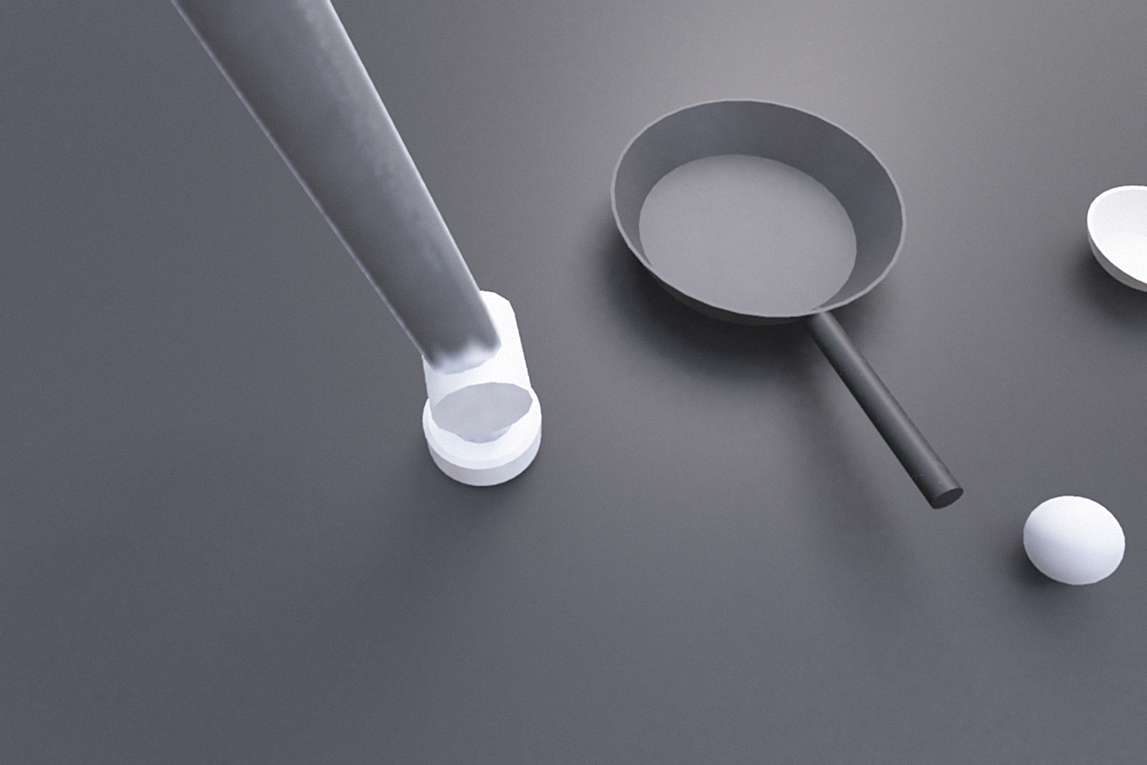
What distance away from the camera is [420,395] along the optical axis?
620 millimetres

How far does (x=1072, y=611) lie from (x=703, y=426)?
270 millimetres

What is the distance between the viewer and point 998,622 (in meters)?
0.541

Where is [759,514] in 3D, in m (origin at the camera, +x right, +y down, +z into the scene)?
(0.130, 0.092, 0.577)

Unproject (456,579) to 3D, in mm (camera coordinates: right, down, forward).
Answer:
(-78, 130, 548)

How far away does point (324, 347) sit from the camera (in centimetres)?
64.1

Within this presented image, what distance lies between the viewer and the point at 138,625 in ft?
1.728

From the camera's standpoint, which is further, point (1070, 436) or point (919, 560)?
point (1070, 436)

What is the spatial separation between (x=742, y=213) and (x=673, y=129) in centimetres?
9.7

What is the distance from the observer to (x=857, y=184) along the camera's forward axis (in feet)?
2.342

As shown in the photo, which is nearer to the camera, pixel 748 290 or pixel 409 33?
pixel 748 290

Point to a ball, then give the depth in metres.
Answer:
(1073, 540), 0.518 metres

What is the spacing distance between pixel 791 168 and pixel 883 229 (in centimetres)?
11.2

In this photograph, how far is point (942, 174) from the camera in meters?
0.755

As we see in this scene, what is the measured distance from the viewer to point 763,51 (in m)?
0.840

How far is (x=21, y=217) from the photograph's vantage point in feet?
2.302

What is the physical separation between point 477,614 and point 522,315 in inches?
9.45

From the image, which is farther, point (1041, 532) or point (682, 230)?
point (682, 230)
